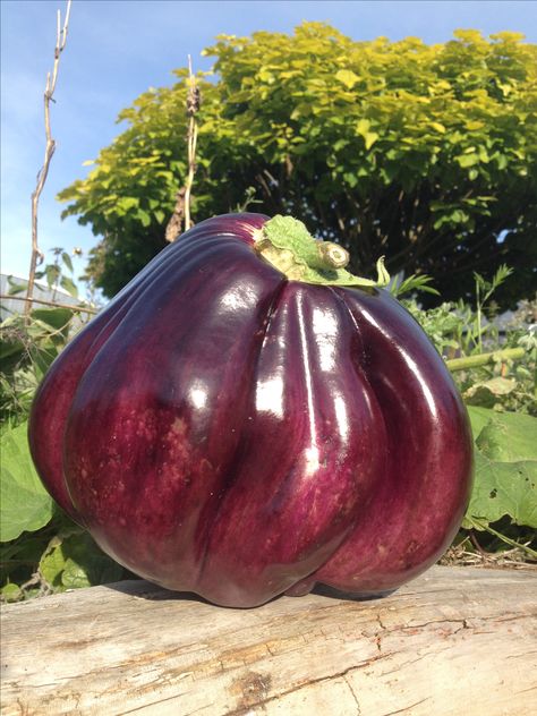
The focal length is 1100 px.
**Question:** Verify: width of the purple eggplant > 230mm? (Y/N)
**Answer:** N

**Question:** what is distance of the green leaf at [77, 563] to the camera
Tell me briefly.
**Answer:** It's roughly 513mm from the lens.

